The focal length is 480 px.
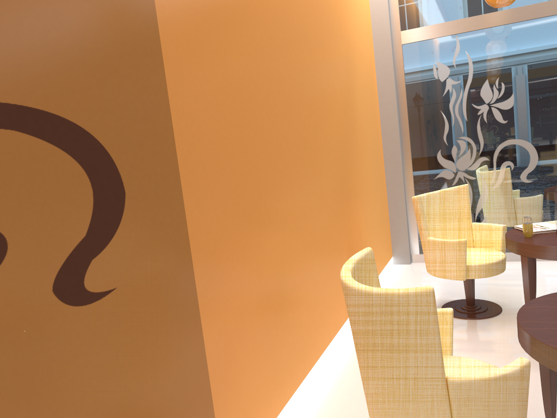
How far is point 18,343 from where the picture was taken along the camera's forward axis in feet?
4.06

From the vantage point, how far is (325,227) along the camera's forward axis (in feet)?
11.6

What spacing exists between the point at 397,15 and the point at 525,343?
4.32 metres

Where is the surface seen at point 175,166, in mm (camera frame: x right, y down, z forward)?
(-404, -166, 1901)

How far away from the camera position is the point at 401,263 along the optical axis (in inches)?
224

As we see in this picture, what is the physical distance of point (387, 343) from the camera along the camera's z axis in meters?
1.74

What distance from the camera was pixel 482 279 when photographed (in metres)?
4.80

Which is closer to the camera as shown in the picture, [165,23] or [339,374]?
[165,23]

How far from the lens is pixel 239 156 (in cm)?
239

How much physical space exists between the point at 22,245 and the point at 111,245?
0.32 meters

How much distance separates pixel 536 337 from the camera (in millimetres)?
1893

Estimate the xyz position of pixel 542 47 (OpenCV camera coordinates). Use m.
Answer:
(2.66, -1.62, 4.86)

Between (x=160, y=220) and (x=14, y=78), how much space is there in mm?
697

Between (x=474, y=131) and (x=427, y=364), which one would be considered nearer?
(x=427, y=364)

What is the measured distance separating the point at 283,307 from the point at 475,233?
7.46 ft

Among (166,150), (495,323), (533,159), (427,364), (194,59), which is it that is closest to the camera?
(427,364)

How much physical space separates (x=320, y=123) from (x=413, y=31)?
8.12ft

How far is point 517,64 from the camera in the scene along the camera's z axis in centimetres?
497

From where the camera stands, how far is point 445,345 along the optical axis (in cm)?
230

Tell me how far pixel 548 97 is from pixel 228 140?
405 centimetres

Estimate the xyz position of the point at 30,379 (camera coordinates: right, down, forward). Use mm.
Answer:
(-650, 446, 1266)

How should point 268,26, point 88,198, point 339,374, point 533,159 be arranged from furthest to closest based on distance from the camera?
point 533,159, point 339,374, point 268,26, point 88,198

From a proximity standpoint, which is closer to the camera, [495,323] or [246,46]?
[246,46]
